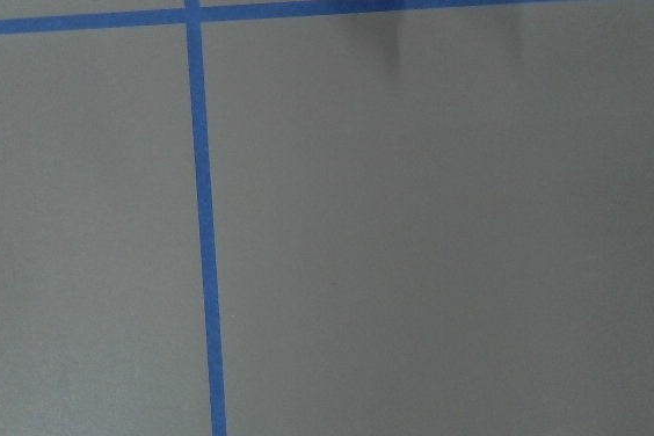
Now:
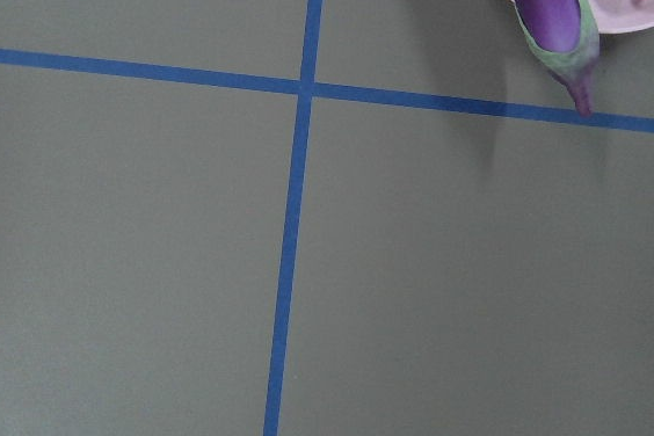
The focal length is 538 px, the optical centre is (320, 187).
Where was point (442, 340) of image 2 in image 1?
[377, 255]
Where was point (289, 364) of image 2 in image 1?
[224, 304]
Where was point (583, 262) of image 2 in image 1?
[513, 150]
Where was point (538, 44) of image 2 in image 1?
out of view
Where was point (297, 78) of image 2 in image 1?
[182, 5]
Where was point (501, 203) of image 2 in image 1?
[415, 102]
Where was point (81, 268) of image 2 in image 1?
out of view
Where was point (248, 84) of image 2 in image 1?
[133, 21]
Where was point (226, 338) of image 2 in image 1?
[155, 287]
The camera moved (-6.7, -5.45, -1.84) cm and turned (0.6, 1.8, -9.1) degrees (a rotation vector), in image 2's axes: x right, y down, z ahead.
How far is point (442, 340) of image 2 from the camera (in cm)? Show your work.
Same point in image 1: (377, 255)
Lens distortion: small
With the camera's turn undone = (377, 255) rotated by (-0.6, -1.8, 9.1) degrees = (348, 267)
Disparity in x = 348 - 442 = -94 px
Pixels from centre = 348 - 320 = 28 px
Depth = (focal length * move right - pixels from centre * move ahead) / disparity = (538 * (-6.7) - 28 * (-1.84)) / (-94) = (-3604.6 - (-51.52)) / (-94) = -3553.08 / (-94) = 37.8 cm
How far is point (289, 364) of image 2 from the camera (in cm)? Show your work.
Same point in image 1: (224, 304)
Lens distortion: small
With the camera's turn undone = (224, 304) rotated by (-0.6, -1.8, 9.1) degrees = (188, 293)
Disparity in x = 188 - 289 = -101 px
Pixels from centre = 188 - 320 = -132 px
Depth = (focal length * move right - pixels from centre * move ahead) / disparity = (538 * (-6.7) - (-132) * (-1.84)) / (-101) = (-3604.6 - 242.88) / (-101) = -3847.48 / (-101) = 38.1 cm
